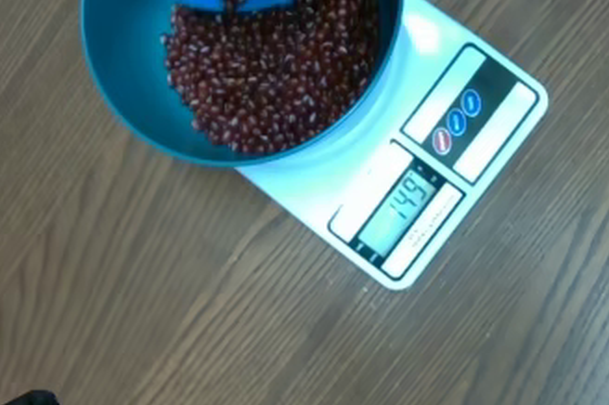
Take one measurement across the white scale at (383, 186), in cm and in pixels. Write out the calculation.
Physical size ~ 15.0 cm
Opposite edges: (320, 234), (476, 38)
Size in the image = sqrt((476 - 320)**2 + (234 - 38)**2) = 251 px
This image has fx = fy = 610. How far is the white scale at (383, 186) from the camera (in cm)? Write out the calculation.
Depth = focal length * physical size / size in the image = 610 * 15.0 / 251 = 36.5 cm
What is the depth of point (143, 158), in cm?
40.9
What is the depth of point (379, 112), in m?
0.36
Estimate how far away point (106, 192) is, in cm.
41.2
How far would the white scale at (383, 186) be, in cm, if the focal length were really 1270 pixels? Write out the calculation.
Depth = focal length * physical size / size in the image = 1270 * 15.0 / 251 = 75.9 cm
